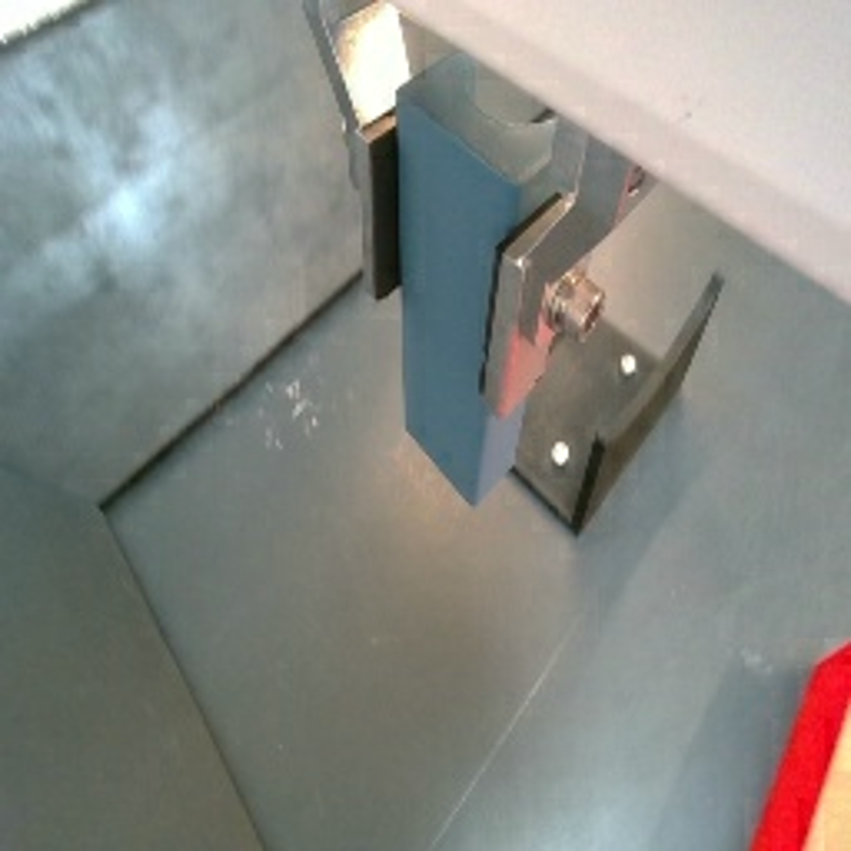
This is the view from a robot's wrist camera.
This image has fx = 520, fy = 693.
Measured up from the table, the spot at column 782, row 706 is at 0.0 centimetres.
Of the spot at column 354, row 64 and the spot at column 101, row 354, the spot at column 354, row 64 is higher.
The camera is 28.9 centimetres above the table.
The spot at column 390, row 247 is 19.5 centimetres above the table.
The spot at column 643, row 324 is 0.0 centimetres above the table.
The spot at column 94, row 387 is 4.3 centimetres above the table.
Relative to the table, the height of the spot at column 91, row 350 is 5.4 centimetres.
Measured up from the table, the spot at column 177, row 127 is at 10.0 centimetres.
